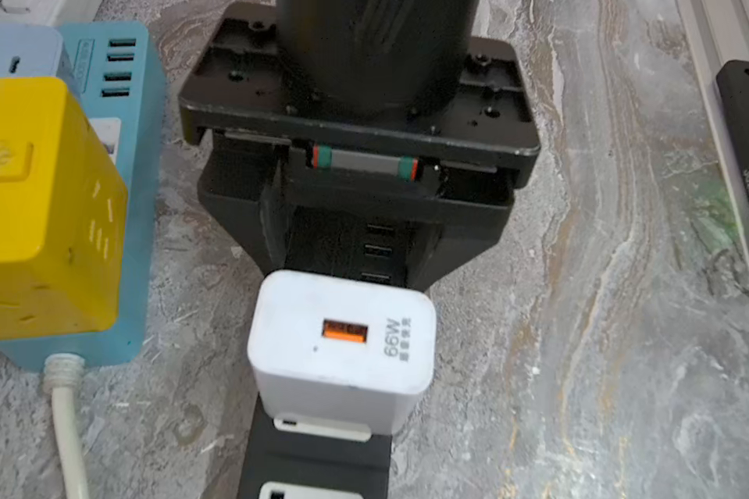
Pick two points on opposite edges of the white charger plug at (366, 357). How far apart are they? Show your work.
Physical size ≈ 5.0 cm
Endpoints: (248, 343), (434, 366)
Apparent size = √((434 - 248)² + (366 - 343)²) = 187 px
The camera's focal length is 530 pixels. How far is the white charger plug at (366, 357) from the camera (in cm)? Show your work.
Depth = focal length × physical size / apparent size = 530 × 5.0 / 187 = 14.2 cm
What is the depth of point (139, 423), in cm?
20.4
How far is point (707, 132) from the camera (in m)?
0.30
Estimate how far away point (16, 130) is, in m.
0.15
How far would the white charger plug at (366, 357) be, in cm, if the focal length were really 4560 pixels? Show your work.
Depth = focal length × physical size / apparent size = 4560 × 5.0 / 187 = 121.9 cm
